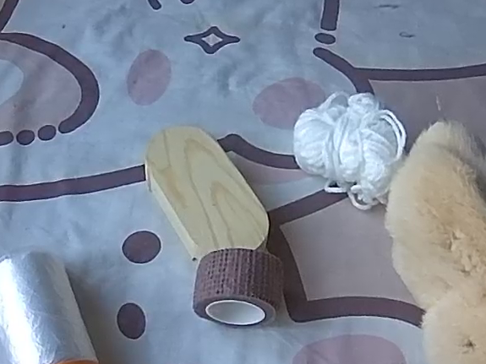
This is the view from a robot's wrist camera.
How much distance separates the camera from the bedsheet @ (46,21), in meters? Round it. About 0.45 meters
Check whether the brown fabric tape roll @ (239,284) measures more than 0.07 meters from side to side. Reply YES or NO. NO
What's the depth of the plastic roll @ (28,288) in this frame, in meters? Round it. About 0.30 meters
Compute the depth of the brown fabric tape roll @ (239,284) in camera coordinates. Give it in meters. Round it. About 0.29 meters
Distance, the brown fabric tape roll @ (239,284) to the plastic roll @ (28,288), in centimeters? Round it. About 10 centimeters
